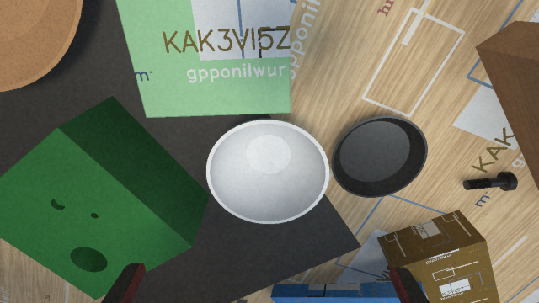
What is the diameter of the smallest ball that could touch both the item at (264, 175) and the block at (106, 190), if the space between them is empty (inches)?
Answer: 0.9
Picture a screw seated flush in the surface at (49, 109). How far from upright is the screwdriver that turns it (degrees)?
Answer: 0
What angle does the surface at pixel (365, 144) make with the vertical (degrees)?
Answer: 90
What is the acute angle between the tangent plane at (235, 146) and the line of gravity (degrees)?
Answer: 44
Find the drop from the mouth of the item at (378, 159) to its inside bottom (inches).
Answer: 0.4
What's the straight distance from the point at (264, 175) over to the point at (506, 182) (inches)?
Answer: 7.4
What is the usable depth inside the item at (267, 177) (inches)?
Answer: 1.2
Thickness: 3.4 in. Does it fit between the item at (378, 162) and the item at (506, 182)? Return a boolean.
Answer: false
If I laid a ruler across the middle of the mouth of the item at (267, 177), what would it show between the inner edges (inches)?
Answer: 3.0
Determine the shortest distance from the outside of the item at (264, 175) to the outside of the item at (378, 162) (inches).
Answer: 0.6
